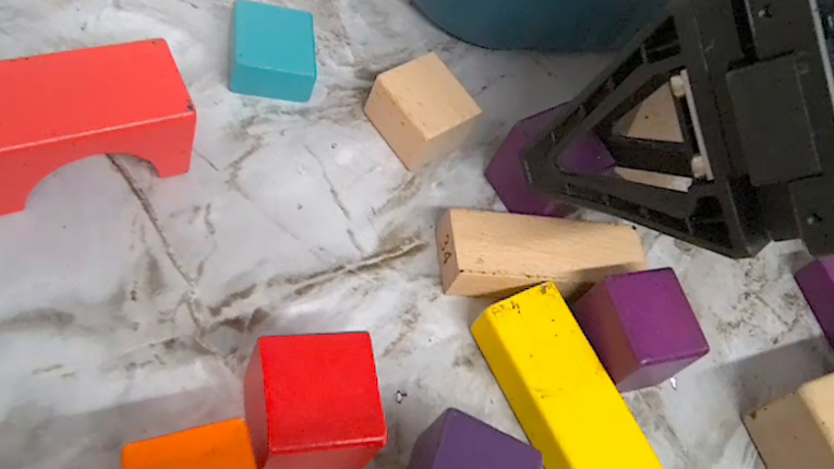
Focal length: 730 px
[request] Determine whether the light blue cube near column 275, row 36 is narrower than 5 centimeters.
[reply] Yes.
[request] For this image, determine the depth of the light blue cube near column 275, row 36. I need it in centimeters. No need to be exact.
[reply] Roughly 25 centimeters.
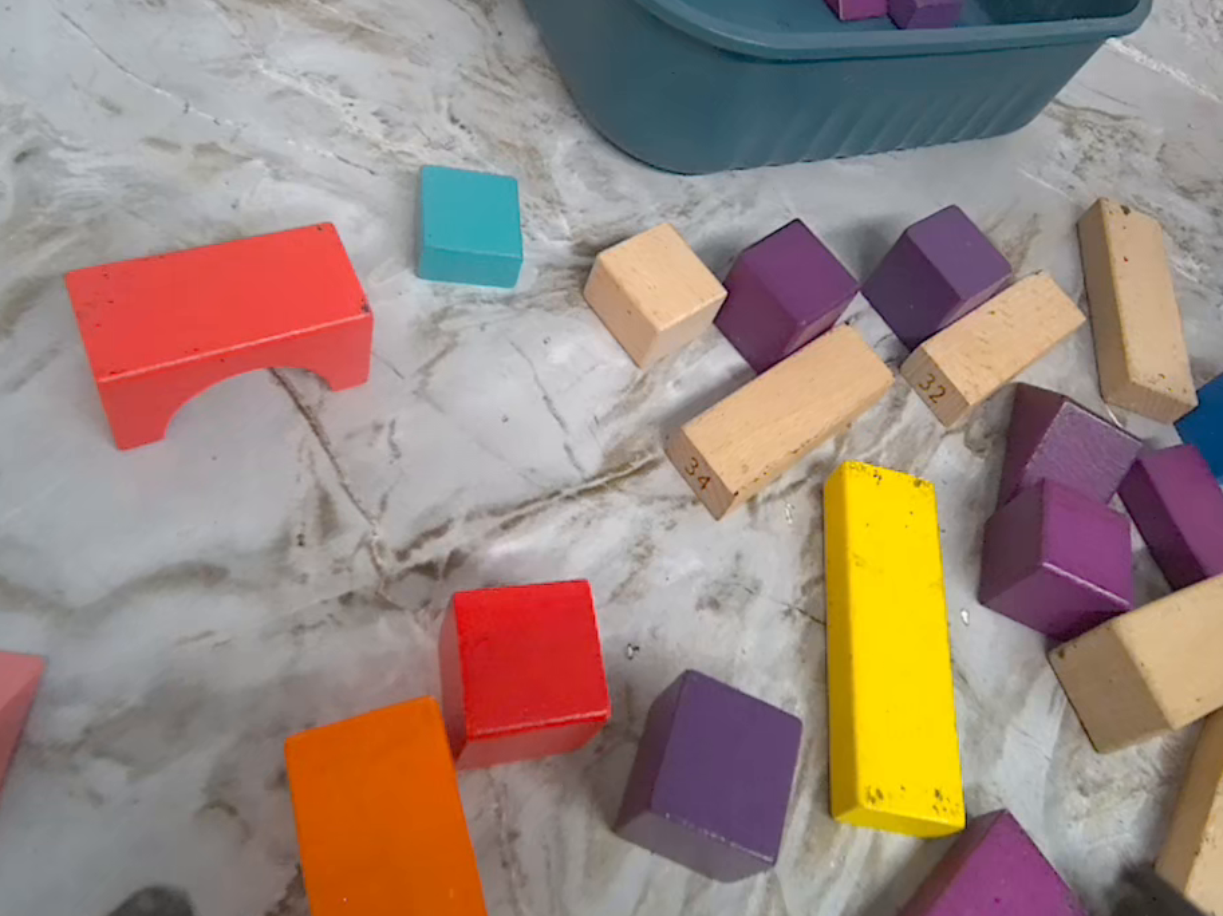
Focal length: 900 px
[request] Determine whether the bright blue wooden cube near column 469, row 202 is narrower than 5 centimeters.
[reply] Yes.
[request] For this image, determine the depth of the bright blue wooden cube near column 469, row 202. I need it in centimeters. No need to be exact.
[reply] Roughly 25 centimeters.
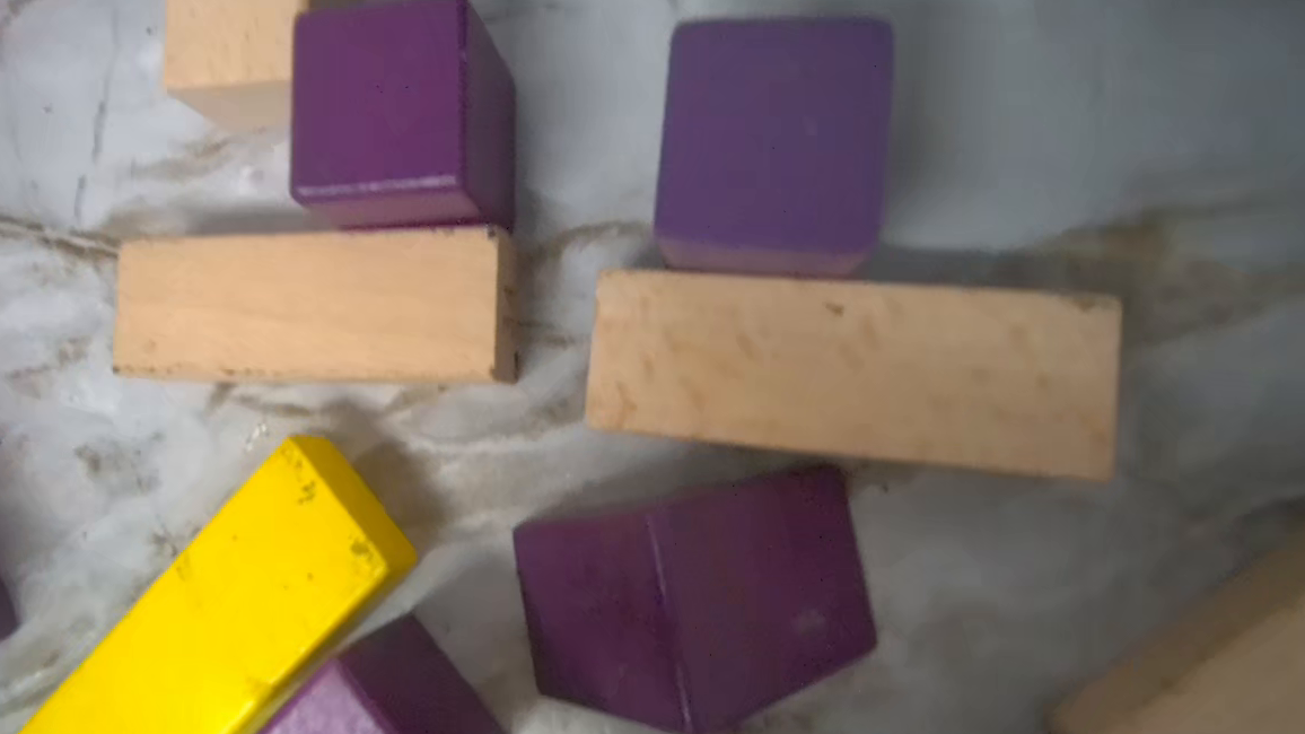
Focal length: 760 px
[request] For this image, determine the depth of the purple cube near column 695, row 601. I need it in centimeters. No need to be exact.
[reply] Roughly 11 centimeters.
